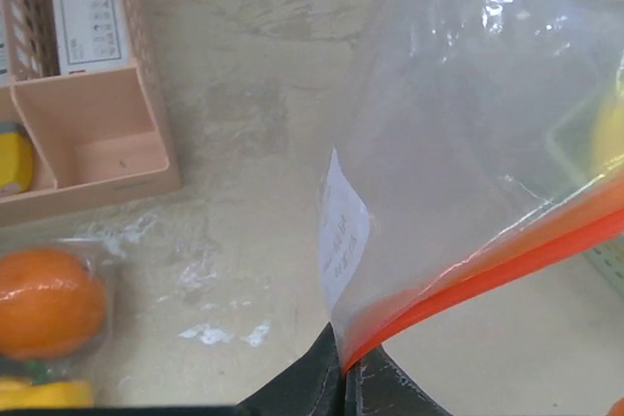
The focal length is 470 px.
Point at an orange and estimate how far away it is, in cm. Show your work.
Pixel: (46, 302)
Edges: (46, 249), (46, 357)
Size in pixels = 357 − 249 = 108 px
True size ≈ 7.2 cm
Depth = focal length × true size ÷ size in pixels = 470 × 7.2 ÷ 108 = 31.3 cm
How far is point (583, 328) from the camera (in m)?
0.43
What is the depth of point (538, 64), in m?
0.52
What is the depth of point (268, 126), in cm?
43.7
